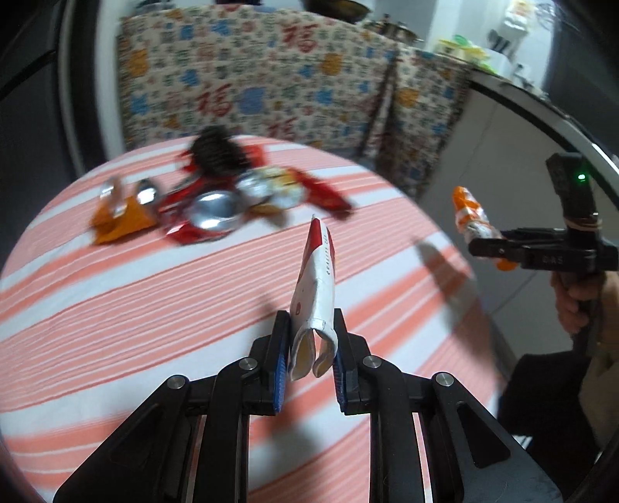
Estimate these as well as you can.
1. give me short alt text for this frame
Two handheld-style black grippers each holding a small packet at a striped round table.
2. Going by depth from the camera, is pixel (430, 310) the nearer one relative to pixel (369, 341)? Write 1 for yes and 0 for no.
0
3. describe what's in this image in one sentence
A black gripper holds a small white and red packet over a round table with a striped red and white covering, with a pile of shiny wrappers and other items toward the back and a person at the right holding another black gripper with an orange and white packet.
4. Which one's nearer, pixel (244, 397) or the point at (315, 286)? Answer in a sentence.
In the depth comparison of pixel (244, 397) and the point at (315, 286), the closer one is pixel (244, 397).
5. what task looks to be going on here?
Small packets are being picked up and moved around with grippers, possibly to sort or clear the table.
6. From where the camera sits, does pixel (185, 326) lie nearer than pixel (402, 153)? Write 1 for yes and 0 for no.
1
